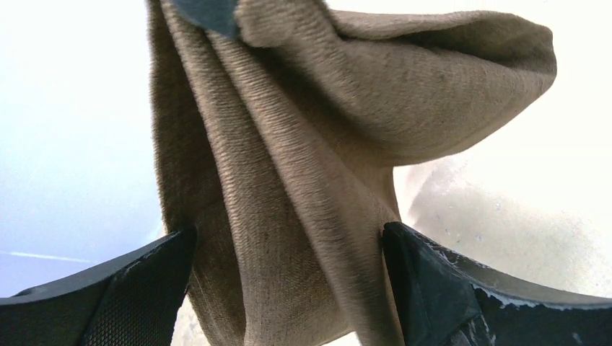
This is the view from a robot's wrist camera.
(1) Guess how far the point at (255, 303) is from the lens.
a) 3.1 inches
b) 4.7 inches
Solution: b
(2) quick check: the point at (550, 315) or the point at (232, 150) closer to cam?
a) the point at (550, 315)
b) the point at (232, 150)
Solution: a
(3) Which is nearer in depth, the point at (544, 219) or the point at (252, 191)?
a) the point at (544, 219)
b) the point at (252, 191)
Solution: b
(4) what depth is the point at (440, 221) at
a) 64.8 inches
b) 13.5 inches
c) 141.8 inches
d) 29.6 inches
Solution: b
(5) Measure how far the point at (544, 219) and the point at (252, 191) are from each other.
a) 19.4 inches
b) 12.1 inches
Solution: b
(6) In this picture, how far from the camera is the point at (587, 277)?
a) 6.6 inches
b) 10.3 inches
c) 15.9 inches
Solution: b
